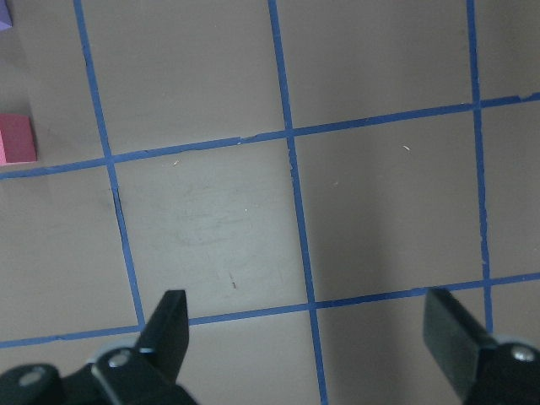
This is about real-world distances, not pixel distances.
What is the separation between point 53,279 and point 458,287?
55.9 centimetres

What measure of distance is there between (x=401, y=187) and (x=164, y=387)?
480 millimetres

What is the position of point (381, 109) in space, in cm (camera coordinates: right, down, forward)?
(13.4, -11.7, 50.4)

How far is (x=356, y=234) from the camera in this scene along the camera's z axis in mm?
531

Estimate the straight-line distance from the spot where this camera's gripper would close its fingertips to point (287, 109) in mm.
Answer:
380

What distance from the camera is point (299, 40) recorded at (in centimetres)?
49.3

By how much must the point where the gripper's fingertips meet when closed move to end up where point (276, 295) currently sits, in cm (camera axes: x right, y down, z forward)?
(-1.3, 9.2, 38.7)

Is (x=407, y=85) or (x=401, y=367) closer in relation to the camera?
(x=407, y=85)

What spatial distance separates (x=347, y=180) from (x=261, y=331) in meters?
0.24

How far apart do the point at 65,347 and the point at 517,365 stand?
0.61m

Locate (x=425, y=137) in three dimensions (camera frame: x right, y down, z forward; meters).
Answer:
(0.191, -0.082, 0.509)

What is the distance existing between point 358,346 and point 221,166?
0.31m

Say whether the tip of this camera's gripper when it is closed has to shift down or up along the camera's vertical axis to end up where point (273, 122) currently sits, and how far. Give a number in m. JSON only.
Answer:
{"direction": "up", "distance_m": 0.139}

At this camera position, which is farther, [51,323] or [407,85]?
[51,323]

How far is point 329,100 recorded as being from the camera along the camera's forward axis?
504mm

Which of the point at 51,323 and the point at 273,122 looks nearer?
the point at 273,122

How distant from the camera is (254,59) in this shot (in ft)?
1.63

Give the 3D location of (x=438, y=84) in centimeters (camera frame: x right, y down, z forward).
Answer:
(20.4, -14.7, 49.8)

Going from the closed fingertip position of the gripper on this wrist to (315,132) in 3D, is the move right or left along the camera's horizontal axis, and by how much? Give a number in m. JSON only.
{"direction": "right", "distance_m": 0.039}

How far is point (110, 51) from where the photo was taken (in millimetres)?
498

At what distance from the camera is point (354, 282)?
0.54m

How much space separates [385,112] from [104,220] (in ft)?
1.30

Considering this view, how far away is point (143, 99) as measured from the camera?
50.7 centimetres

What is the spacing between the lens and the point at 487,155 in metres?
0.51

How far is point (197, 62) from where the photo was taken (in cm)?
49.8
